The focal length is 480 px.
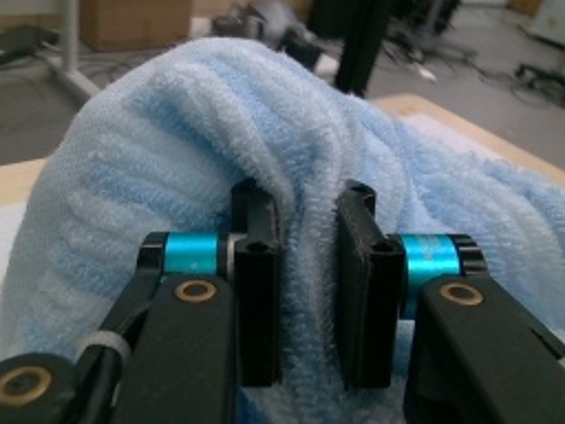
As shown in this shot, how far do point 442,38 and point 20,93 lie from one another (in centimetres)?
302.6

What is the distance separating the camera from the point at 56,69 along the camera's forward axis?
184.2 cm

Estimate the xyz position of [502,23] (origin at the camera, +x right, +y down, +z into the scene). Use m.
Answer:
(2.016, -1.742, 4.466)

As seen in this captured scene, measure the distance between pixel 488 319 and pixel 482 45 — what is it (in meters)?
4.175

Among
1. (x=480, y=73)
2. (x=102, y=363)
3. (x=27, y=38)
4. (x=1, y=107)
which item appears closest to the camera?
(x=102, y=363)

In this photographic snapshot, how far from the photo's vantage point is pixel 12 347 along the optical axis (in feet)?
0.369

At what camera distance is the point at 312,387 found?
0.305 ft

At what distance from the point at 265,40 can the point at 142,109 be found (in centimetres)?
250.2

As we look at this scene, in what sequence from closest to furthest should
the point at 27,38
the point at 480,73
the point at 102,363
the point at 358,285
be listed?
the point at 102,363 → the point at 358,285 → the point at 27,38 → the point at 480,73

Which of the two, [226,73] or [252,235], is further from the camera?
[226,73]

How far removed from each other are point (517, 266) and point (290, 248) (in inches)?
2.16

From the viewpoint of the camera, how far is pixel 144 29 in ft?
7.403

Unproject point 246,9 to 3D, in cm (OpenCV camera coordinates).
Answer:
(-19.6, -107.5, 250.0)

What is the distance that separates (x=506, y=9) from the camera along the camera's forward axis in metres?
4.674

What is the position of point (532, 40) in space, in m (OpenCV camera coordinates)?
(2.172, -1.492, 4.237)

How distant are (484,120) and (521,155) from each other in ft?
7.201

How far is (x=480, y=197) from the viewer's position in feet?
0.419

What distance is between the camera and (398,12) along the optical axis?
3.463 meters

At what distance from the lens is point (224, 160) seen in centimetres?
10.7

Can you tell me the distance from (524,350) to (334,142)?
2.26 inches

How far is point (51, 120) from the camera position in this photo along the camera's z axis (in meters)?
1.618

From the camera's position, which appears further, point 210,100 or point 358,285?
point 210,100

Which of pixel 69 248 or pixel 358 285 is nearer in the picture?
pixel 358 285
